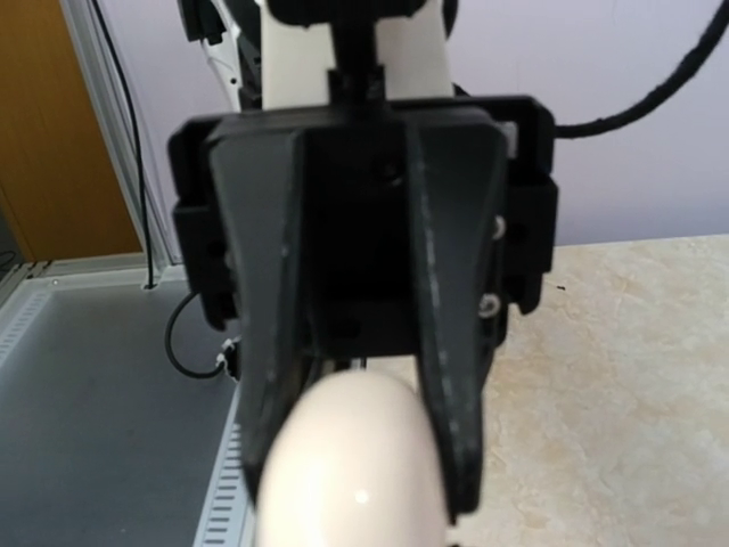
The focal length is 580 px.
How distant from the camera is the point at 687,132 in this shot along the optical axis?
2.224 ft

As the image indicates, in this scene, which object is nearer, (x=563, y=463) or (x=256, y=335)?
(x=256, y=335)

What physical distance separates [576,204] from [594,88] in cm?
15.9

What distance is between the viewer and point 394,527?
58 mm

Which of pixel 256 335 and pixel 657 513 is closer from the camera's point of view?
pixel 256 335

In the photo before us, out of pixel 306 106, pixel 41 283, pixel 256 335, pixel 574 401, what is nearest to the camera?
pixel 256 335

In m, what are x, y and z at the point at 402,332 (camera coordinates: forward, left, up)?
(0.159, -0.012, -0.016)

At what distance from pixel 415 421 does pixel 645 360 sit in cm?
54.8

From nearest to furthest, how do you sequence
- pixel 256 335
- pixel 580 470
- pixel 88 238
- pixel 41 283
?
1. pixel 256 335
2. pixel 580 470
3. pixel 41 283
4. pixel 88 238

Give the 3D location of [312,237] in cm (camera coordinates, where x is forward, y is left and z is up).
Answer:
(14.8, 1.2, 0.9)

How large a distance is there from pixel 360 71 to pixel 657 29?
2.058ft

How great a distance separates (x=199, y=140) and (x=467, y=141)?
7.2 cm

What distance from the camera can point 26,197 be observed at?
37.70 inches

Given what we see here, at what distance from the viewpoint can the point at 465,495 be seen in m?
0.079

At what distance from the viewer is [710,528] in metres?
0.388

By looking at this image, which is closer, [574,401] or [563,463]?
[563,463]

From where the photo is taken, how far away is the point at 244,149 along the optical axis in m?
0.124

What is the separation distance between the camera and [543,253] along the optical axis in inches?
6.16

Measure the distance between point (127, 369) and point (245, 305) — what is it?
0.597m

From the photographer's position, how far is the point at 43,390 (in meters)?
0.620

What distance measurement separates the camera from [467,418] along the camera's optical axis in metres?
0.085

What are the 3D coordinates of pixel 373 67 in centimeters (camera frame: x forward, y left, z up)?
(14.3, -0.4, 5.2)

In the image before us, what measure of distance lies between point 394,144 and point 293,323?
55 millimetres
